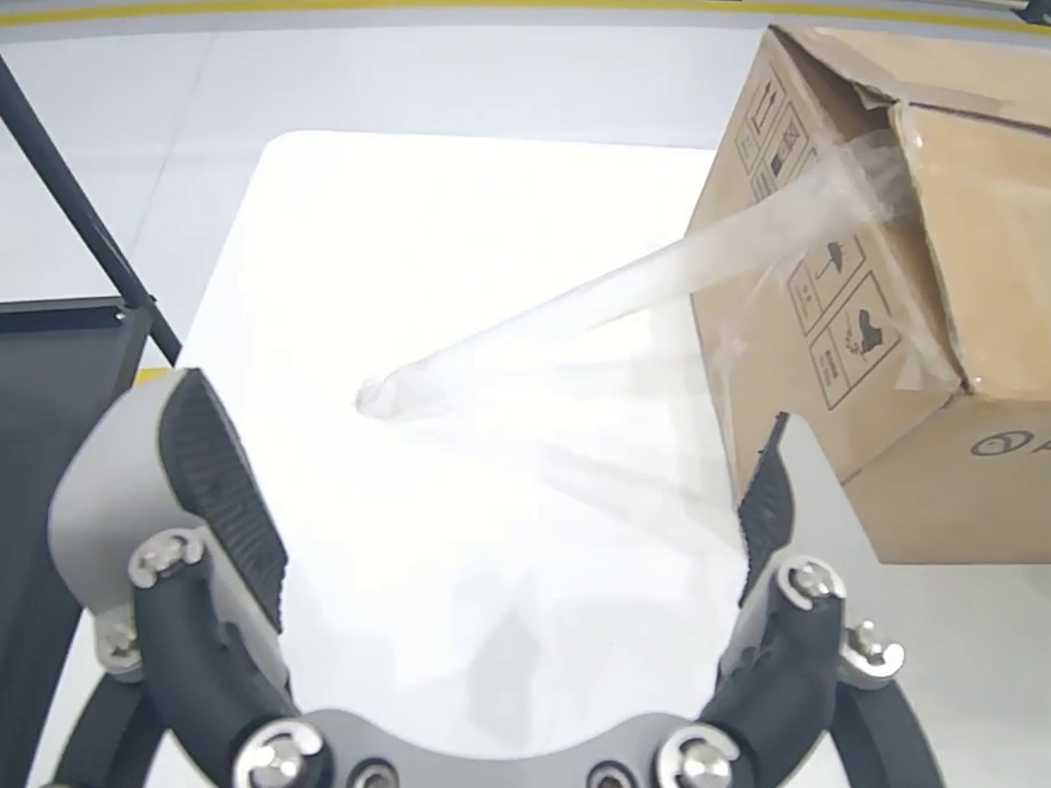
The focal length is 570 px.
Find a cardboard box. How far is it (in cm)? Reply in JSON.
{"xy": [1009, 362], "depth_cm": 17.3}
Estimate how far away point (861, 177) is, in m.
0.221
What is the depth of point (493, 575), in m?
0.295
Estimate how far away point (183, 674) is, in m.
0.069
